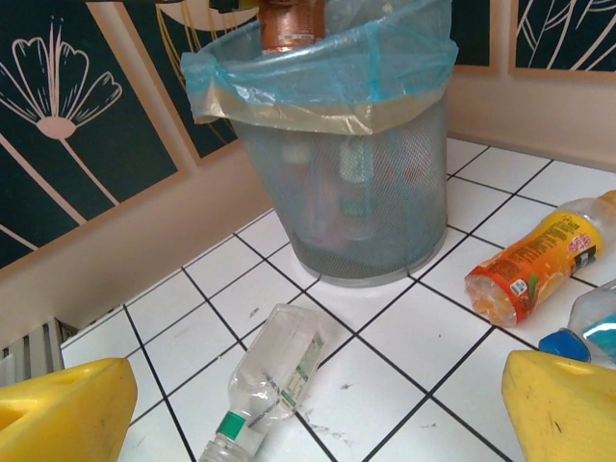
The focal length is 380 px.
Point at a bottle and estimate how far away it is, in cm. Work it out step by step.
Position in the image: (512, 283)
Opposite edges: (532, 232), (565, 278)
Span in the image = √((565 - 532)² + (278 - 232)²) = 57 px
Real span ≈ 5.2 cm
Distance = focal length × real span / span in the image = 380 × 5.2 / 57 = 34.7 cm
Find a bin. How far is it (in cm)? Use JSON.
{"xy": [339, 119], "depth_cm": 29.8}
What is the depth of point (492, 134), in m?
0.657
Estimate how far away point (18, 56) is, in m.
0.460
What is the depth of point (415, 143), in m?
0.351
